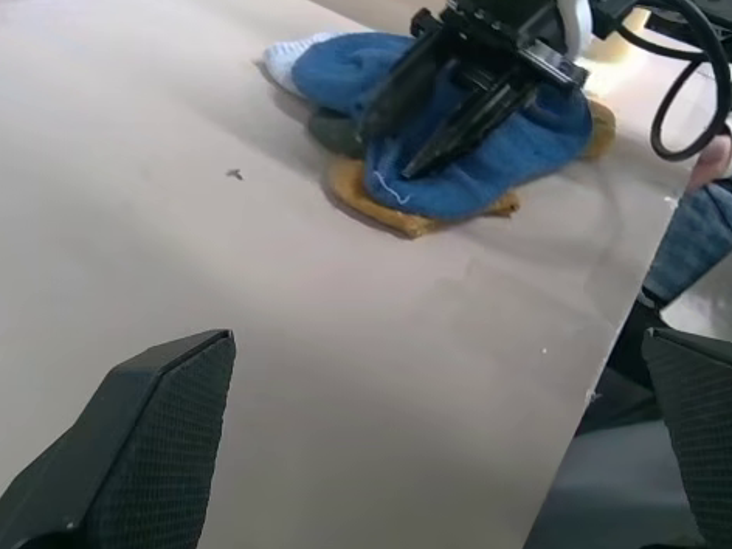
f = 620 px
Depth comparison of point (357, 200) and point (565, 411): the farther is point (357, 200).
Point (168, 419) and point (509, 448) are 13.1 cm apart.
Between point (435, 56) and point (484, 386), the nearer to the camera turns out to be point (484, 386).
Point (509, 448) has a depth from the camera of 18.1 cm.
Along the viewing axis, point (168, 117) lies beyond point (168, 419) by 20.9 cm.
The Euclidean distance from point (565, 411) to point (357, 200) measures 12.1 cm.
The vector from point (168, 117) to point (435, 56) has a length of 12.5 cm.
